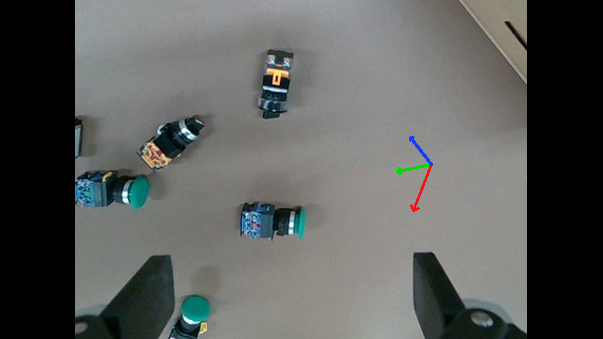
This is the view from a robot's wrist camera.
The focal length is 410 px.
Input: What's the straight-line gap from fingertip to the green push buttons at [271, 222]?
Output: 34.7 cm
